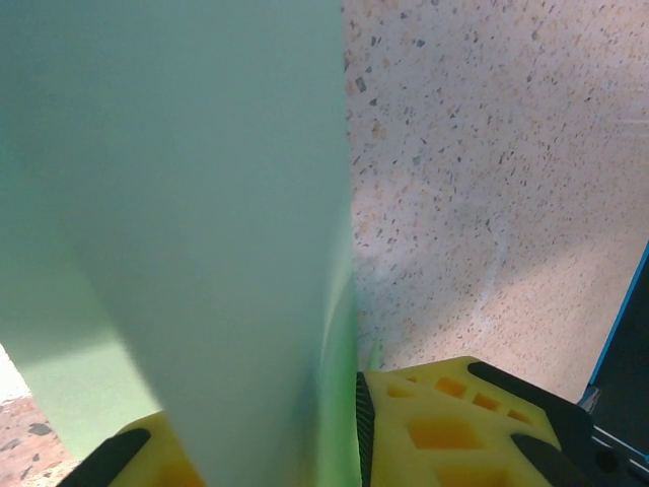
camera to the spot at pixel (86,191) distance pls Maybe 8.0 cm.
Is the spot at pixel (375,345) further back in the scene than the spot at pixel (397,106)? (yes/no) Yes
What's the distance to the spot at pixel (572,422) from the camera position? 11.9 cm, roughly.
The spot at pixel (445,327) vs the spot at pixel (84,321), which is nearer the lens? the spot at pixel (84,321)
